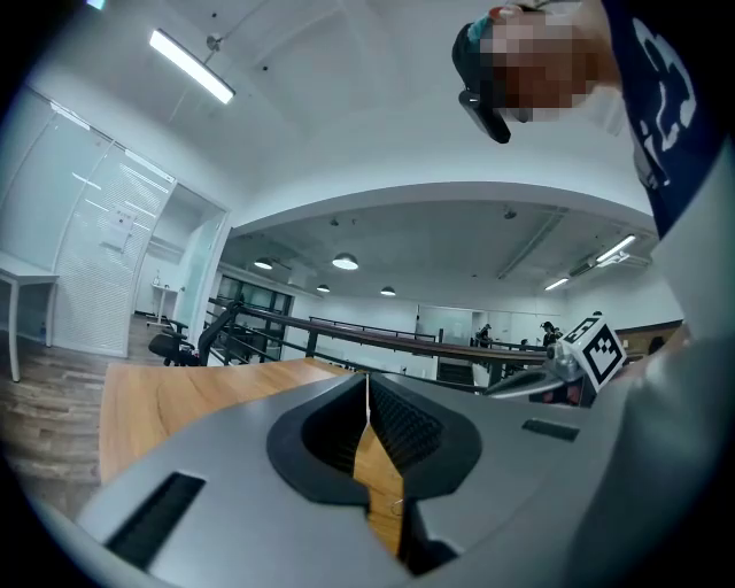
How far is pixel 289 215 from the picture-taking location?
185.4 centimetres

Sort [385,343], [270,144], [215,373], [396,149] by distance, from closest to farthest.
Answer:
[215,373], [385,343], [396,149], [270,144]

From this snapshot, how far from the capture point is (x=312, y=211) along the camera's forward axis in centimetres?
174.3

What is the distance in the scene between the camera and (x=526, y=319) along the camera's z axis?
15.740 feet

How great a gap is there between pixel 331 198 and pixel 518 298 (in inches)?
269.94

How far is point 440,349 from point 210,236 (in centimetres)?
331.6

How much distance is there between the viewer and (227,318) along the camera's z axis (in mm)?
1490

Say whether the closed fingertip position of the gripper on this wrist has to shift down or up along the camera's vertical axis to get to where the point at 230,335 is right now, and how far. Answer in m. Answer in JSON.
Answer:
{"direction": "down", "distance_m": 0.499}

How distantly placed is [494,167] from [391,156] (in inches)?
35.95

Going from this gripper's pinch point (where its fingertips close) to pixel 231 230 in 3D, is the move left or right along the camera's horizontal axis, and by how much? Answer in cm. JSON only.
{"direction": "left", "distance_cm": 220.5}

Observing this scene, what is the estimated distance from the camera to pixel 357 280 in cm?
703.3

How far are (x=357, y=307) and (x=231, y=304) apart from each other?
18.174ft

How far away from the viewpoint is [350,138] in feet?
5.77

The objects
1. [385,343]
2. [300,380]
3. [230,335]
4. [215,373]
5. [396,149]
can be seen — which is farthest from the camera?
[230,335]

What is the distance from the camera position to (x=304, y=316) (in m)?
7.41

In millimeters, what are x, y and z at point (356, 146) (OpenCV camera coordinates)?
(-102, -1662, 1656)

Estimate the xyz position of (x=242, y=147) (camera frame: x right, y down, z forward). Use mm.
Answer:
(-2051, -2405, 2040)

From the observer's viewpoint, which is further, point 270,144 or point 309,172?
point 270,144

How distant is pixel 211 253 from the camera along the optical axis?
2.02m

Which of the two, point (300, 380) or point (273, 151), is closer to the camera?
point (300, 380)

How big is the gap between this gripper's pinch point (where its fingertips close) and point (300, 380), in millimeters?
689

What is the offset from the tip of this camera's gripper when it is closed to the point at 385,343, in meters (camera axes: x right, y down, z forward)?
(0.118, 0.285, 0.962)

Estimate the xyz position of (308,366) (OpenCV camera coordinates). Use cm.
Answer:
(-30.5, 40.7, 86.0)

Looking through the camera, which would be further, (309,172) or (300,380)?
(309,172)

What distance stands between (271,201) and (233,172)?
44.39 inches

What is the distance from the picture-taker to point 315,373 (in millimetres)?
780

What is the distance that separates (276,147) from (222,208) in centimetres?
132.6
